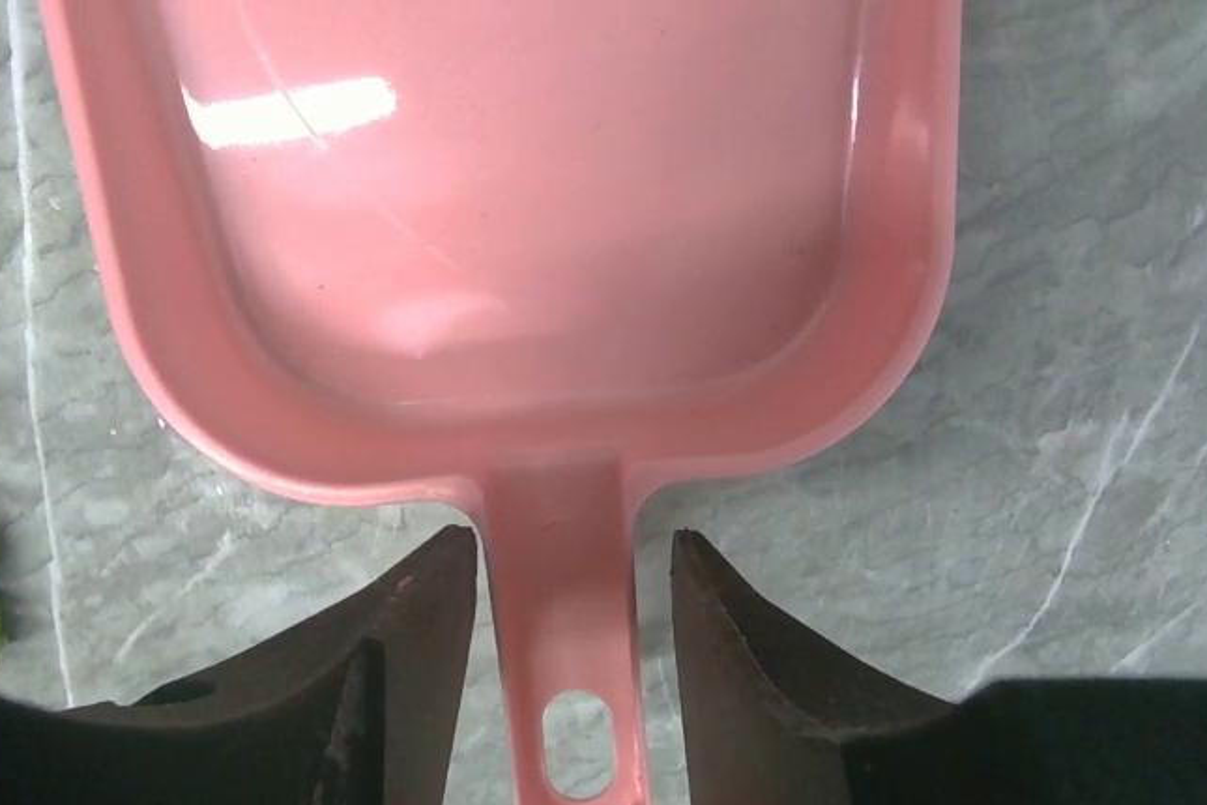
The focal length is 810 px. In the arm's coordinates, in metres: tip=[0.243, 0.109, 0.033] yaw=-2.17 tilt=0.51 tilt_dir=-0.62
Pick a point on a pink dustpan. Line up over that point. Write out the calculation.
Pink dustpan: at (523, 244)
Spot straight below the gripper: (569, 547)
Error right in the picture ≈ -0.010 m
Error up in the picture ≈ 0.051 m
Picture right, in the arm's axes = (cos(yaw), sin(yaw)) = (cos(-2.17), sin(-2.17)) = (-0.564, -0.826)
Picture up, in the arm's axes = (-sin(yaw), cos(yaw)) = (0.826, -0.564)
Move = error right × picture right + error up × picture up = -0.010 × (-0.564, -0.826) + 0.051 × (0.826, -0.564) = (0.048, -0.021) m
Goal = tip + move = (0.243, 0.109) + (0.048, -0.021) = (0.291, 0.088) m
Distance to move = √(0.048² + (-0.021)²) = 0.052 m
Lined up before the move (within 0.02 m)? 0.052 ≥ 0.02, so no
